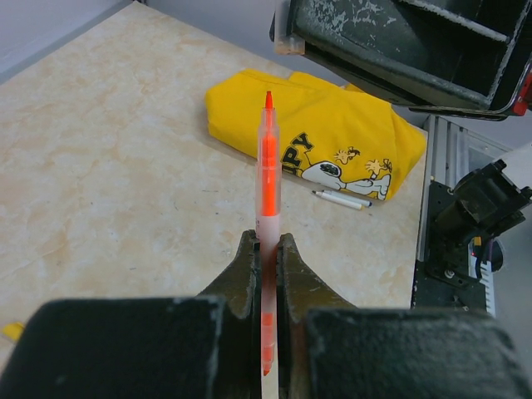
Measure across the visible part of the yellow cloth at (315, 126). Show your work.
Physical size ≈ 36.7 cm
Endpoints: (210, 89), (415, 163)
Size in the image = √((415 - 210)² + (163 - 89)²) = 218 px
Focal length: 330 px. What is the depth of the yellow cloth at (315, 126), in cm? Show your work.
Distance from the camera = focal length · physical size / size in the image = 330 · 36.7 / 218 = 55.6 cm
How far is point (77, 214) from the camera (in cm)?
41.6
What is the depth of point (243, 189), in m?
0.500
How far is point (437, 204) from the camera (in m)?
0.565
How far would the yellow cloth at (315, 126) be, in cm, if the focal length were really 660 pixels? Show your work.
Distance from the camera = focal length · physical size / size in the image = 660 · 36.7 / 218 = 111.1 cm
